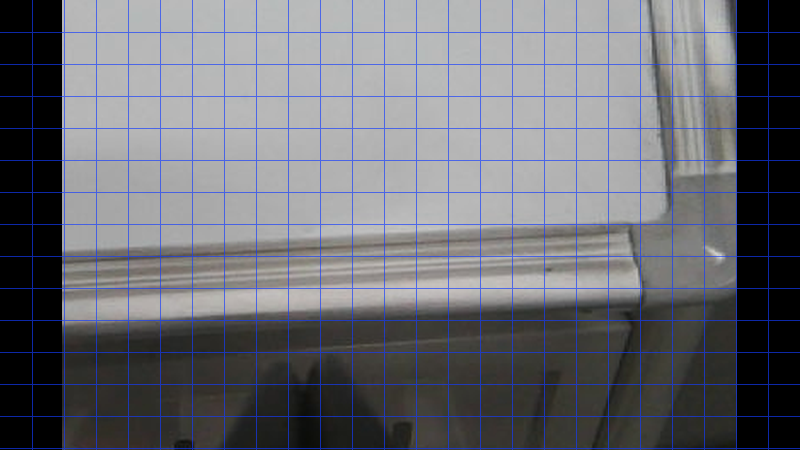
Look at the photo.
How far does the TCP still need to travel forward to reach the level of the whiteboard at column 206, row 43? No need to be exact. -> Measured along the approach axis, the fingertips are short of the whiteboard at column 206, row 43 by 99 mm.
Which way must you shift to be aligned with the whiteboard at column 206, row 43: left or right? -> For alignment with the whiteboard at column 206, row 43, the direction of travel is left.
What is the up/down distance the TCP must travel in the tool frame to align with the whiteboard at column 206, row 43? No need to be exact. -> In the gripper frame, the vertical correction needed to align with the whiteboard at column 206, row 43 is 35 mm up.
